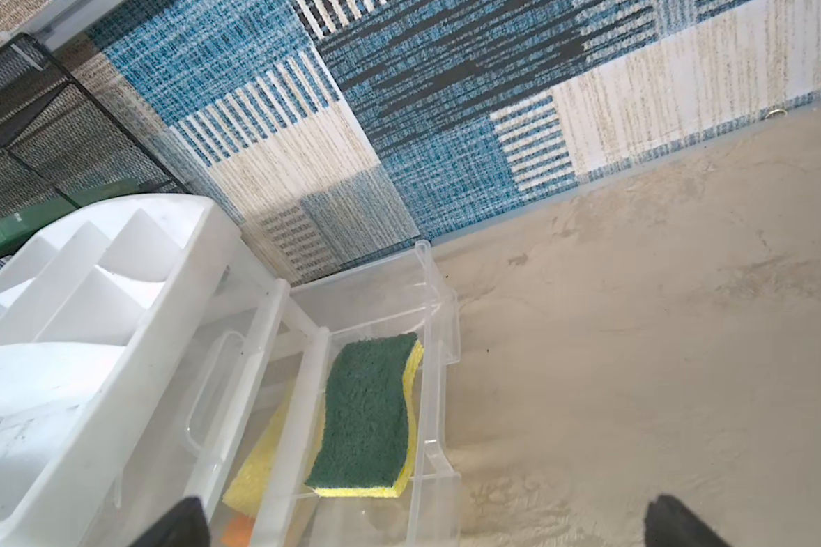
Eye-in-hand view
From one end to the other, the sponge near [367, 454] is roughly 4 inches.
